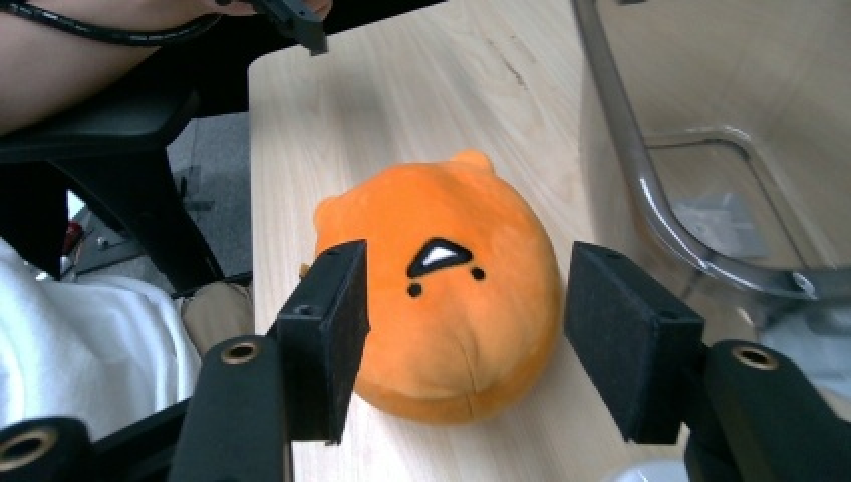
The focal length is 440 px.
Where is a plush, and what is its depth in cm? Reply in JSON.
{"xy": [464, 302], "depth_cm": 17.2}
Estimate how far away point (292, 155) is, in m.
0.40
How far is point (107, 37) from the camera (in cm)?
35.8
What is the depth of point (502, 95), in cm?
40.2
